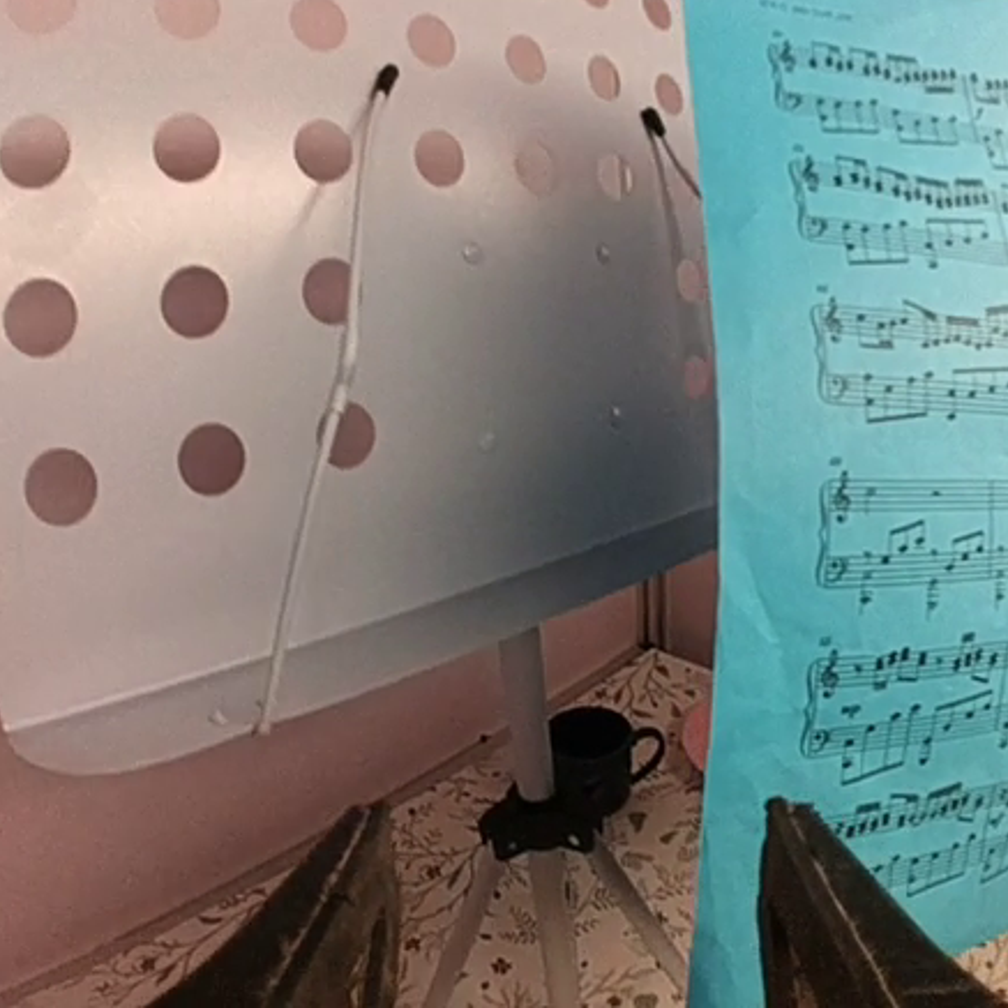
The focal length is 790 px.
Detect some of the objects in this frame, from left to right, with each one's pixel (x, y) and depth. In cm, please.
silver metal music stand: [524, 683], 34.1 cm
black mug: [591, 746], 76.8 cm
pink round object: [695, 734], 81.9 cm

